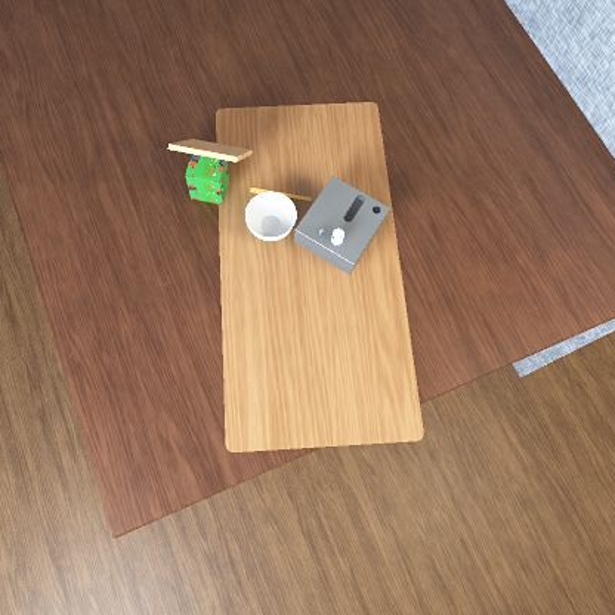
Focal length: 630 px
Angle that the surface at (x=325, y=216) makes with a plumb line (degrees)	90
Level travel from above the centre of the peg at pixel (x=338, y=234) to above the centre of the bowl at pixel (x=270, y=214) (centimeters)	12.6
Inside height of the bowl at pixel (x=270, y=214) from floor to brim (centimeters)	4.3
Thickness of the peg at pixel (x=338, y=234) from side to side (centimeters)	2.0
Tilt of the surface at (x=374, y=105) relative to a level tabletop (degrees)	2
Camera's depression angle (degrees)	73
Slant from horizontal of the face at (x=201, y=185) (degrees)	89
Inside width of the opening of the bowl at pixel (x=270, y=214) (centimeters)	8.8
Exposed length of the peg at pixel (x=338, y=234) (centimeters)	2.6
